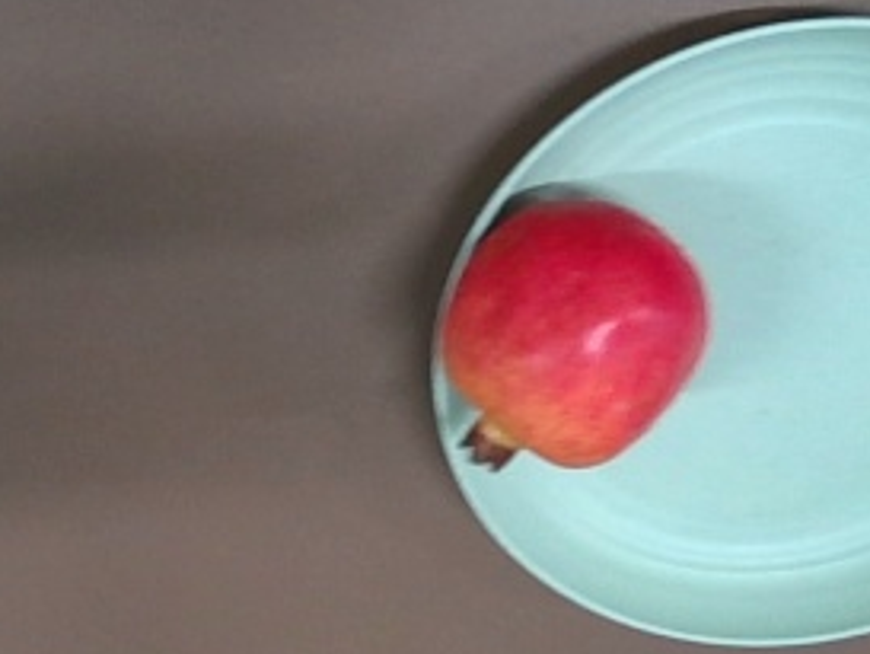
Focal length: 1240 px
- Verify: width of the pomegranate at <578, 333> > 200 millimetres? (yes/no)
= no
